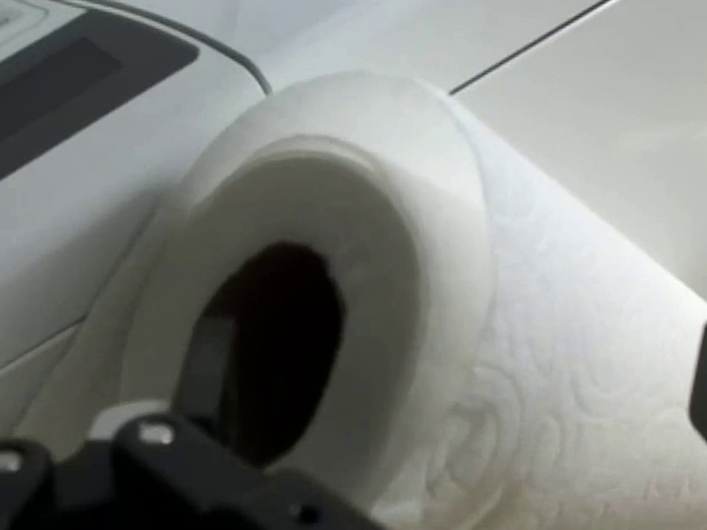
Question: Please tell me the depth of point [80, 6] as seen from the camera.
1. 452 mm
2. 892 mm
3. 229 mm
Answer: 3

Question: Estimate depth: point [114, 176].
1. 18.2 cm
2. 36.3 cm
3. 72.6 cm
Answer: 1

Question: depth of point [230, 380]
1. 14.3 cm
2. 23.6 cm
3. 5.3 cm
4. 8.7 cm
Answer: 1

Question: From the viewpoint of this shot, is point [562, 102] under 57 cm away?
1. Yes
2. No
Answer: 1

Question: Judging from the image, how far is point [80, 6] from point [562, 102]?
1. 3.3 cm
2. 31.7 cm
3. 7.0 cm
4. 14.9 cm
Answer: 4

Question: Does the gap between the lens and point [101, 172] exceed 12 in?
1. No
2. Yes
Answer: 1

